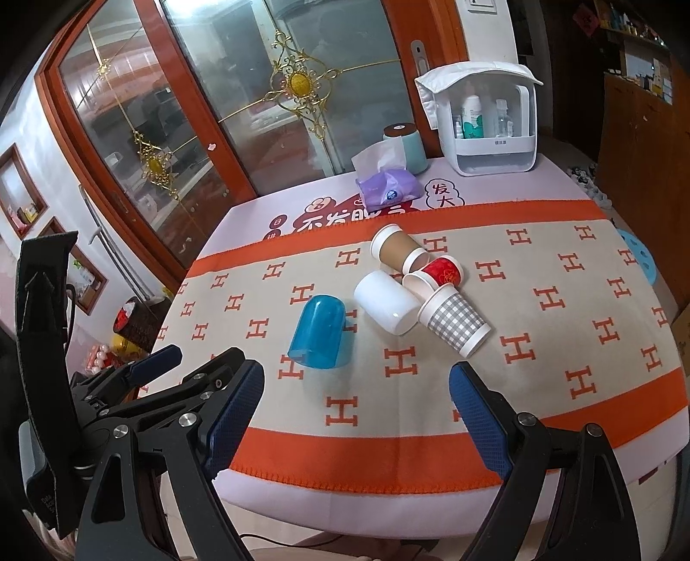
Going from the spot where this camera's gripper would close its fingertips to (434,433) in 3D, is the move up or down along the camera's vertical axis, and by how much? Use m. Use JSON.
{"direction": "down", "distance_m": 0.141}

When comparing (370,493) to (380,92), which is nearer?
(370,493)

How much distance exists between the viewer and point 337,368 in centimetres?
39.8

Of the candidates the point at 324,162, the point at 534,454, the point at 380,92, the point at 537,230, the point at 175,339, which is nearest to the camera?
the point at 534,454

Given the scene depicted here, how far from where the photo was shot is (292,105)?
65.3cm

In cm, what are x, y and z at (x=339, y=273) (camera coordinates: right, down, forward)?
(-3.3, -4.5, 52.3)

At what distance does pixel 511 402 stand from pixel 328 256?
448mm

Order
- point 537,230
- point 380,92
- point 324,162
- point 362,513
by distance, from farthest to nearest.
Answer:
point 324,162 > point 380,92 > point 537,230 > point 362,513

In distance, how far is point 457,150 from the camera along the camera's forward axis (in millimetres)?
560

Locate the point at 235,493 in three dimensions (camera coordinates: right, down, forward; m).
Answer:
(-0.190, 0.309, 0.297)

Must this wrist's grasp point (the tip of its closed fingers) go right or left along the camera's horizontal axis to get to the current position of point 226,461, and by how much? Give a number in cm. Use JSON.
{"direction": "left", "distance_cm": 4.5}

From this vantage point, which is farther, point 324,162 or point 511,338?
point 324,162

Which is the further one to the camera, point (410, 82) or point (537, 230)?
point (410, 82)

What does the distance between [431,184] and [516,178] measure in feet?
0.82

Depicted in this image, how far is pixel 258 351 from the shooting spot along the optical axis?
458 millimetres

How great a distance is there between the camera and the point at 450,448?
281 mm

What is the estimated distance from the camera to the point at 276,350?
44.9cm

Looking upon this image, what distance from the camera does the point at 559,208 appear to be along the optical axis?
469mm

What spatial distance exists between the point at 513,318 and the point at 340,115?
75.1cm

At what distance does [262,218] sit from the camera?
0.77 meters

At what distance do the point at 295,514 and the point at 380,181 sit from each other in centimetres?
67.4

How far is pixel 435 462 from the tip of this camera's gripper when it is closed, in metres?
0.25

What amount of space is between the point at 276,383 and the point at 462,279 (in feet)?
1.19

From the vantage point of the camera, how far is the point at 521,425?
6.9 centimetres

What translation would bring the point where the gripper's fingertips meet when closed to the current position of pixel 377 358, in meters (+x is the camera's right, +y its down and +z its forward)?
(0.030, 0.057, 0.261)

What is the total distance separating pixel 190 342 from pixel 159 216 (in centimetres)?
107.0

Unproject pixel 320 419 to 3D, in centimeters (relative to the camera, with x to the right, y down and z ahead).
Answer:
(-5.2, 17.8, 35.3)
